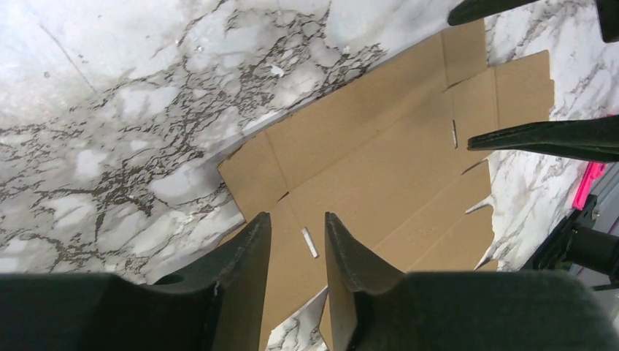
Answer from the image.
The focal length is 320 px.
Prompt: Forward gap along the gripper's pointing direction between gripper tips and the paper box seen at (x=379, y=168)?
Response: Approx. 9.0 centimetres

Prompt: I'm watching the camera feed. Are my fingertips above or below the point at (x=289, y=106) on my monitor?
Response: Below

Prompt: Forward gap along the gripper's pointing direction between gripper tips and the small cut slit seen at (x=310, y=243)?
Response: Approx. 3.4 centimetres

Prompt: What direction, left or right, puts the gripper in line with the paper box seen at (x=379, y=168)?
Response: Right

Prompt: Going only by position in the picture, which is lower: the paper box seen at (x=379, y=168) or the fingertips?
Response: The fingertips

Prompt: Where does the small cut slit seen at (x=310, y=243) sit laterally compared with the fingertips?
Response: 0.6 centimetres right

